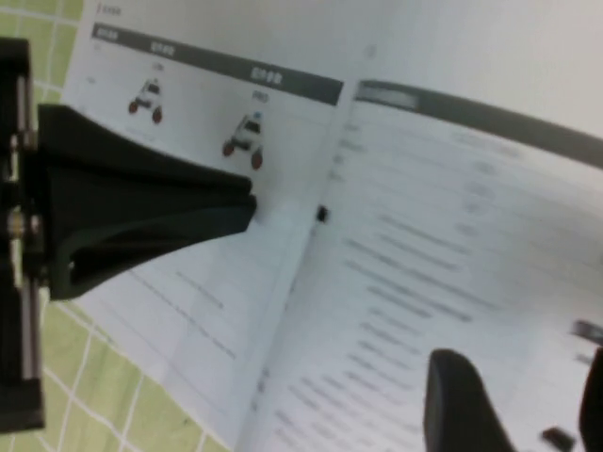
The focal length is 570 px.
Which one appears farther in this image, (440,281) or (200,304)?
(200,304)

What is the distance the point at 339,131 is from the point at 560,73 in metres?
0.072

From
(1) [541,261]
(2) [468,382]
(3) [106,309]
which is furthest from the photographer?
(3) [106,309]

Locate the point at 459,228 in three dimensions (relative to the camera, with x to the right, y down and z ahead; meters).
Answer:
(0.049, -0.003, 0.175)

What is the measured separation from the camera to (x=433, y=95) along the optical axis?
18.1 cm

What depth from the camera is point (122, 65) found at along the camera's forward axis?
277 millimetres

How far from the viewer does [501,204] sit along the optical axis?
16.8 cm

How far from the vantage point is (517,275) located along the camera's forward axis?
164 mm

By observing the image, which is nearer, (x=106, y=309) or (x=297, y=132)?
(x=297, y=132)

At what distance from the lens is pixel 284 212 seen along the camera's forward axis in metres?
0.217

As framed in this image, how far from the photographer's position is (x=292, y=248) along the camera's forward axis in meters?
0.215

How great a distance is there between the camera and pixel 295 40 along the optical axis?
0.214 metres

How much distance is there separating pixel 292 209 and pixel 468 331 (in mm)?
78

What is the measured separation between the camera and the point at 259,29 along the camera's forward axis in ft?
0.736

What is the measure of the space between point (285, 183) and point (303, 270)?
0.034 metres

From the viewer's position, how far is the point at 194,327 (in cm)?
24.8

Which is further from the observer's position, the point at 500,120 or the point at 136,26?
the point at 136,26

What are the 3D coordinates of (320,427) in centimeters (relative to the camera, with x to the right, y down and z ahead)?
(0.8, 6.8, 20.7)

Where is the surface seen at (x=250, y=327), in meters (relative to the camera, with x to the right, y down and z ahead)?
(-0.020, 0.035, 0.228)

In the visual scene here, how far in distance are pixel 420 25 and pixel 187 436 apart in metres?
0.197

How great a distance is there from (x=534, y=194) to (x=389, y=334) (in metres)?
0.064

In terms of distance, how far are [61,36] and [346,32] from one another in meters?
0.184

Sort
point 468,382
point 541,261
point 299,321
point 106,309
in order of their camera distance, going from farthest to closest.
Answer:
point 106,309 > point 299,321 > point 541,261 > point 468,382
